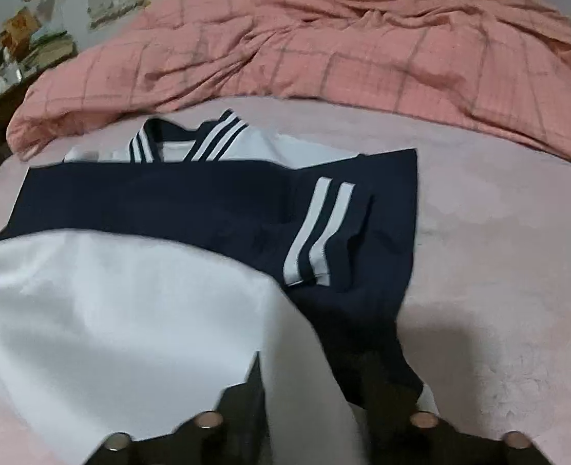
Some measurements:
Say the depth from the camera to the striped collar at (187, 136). 42.4 centimeters
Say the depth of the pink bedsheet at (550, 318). 16.5 centimeters
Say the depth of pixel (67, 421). 14.4 centimeters
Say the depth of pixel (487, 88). 34.9 centimeters
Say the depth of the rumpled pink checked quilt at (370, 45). 40.5 centimeters
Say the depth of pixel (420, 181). 29.7 centimeters
